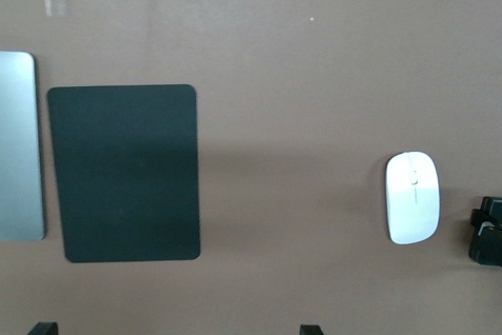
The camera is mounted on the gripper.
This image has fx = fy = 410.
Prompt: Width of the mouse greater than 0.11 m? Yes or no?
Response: no

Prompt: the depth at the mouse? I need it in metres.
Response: 0.464 m

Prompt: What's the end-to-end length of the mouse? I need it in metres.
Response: 0.109 m

